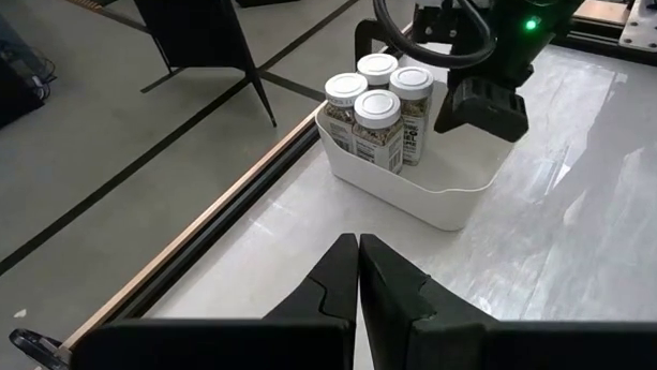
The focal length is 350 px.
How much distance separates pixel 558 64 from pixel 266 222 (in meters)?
0.49

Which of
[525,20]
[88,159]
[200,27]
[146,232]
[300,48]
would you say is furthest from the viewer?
[300,48]

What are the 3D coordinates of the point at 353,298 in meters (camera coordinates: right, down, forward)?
(0.005, 0.021, 0.065)

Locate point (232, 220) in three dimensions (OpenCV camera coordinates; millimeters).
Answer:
(-113, 41, 405)

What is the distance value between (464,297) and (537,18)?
0.24 m

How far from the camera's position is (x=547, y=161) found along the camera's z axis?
40.8cm

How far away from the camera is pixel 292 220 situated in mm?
396

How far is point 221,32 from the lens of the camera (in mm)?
1583

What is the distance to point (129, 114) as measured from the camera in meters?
2.07

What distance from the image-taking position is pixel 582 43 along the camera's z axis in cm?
53.1

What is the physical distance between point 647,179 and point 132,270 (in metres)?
1.55

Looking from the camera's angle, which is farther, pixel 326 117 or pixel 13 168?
pixel 13 168

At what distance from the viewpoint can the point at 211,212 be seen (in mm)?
400

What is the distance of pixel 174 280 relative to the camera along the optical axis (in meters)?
0.37

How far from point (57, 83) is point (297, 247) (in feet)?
9.46

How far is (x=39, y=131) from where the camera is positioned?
6.830 ft

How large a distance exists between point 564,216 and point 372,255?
362mm

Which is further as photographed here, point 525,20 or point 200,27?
point 200,27

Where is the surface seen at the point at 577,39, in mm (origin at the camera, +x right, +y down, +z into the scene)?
(384, -225, 534)

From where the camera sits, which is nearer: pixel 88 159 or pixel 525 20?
pixel 525 20

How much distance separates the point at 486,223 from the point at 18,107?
2.89 meters

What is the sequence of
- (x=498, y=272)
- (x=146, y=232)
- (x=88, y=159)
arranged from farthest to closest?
(x=88, y=159)
(x=146, y=232)
(x=498, y=272)

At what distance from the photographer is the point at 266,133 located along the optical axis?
1.80 m
